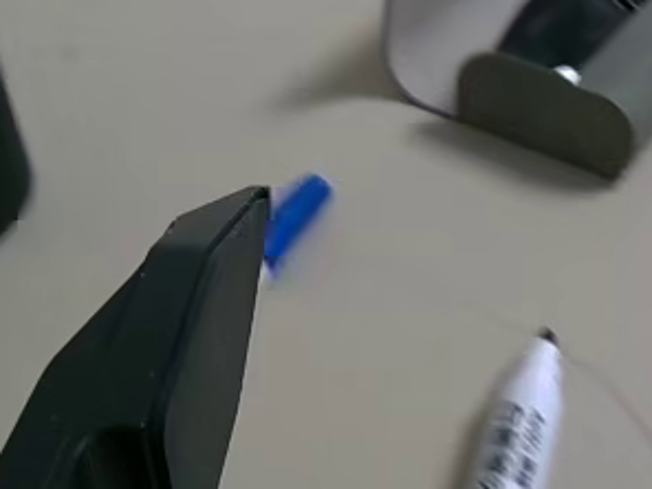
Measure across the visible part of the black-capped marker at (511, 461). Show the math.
Real size ≈ 1.4 cm
Opposite edges: (479, 451), (546, 473)
Size in pixels = sqrt((546 - 479)^2 + (473 - 451)^2) = 71 px
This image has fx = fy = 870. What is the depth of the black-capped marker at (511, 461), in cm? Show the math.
Depth = focal length * real size / size in pixels = 870 * 1.4 / 71 = 17.2 cm
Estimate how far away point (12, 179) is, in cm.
23.2
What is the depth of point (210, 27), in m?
0.327
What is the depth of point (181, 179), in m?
0.254
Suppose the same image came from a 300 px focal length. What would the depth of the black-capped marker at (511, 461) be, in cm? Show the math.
Depth = focal length * real size / size in pixels = 300 * 1.4 / 71 = 5.9 cm
